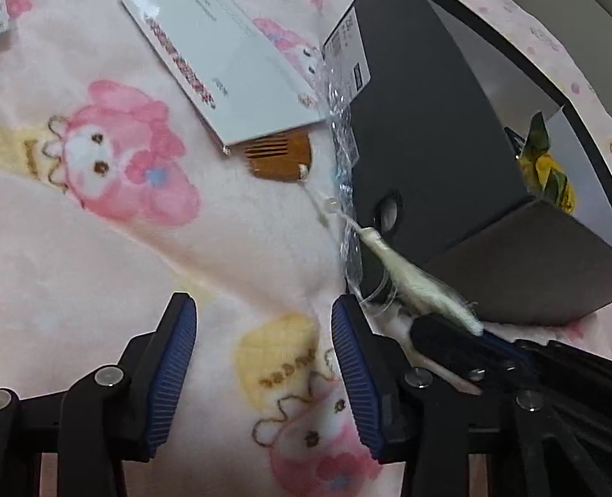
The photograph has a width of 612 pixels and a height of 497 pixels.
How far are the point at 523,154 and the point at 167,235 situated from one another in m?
0.244

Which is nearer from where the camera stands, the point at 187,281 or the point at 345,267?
the point at 187,281

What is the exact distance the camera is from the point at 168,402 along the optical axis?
82 millimetres

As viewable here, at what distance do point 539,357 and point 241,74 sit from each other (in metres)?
0.220

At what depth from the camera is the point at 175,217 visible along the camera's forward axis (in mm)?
152

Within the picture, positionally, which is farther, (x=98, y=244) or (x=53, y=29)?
(x=53, y=29)

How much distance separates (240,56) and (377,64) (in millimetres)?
89

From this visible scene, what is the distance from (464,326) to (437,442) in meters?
0.098

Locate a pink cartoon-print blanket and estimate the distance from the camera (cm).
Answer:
[25, 249], 11.1 cm

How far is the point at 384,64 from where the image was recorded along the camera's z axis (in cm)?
21.9

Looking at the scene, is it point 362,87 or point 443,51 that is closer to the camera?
point 443,51

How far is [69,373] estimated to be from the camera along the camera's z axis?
10.5cm

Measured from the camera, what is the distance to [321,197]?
0.204 m

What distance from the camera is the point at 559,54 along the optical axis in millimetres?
638

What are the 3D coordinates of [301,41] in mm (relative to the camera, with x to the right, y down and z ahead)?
(0, -159, 267)

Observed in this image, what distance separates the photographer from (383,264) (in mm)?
184

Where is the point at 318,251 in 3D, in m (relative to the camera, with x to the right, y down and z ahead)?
(0.006, 0.001, 0.187)

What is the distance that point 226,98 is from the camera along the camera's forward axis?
0.195 meters
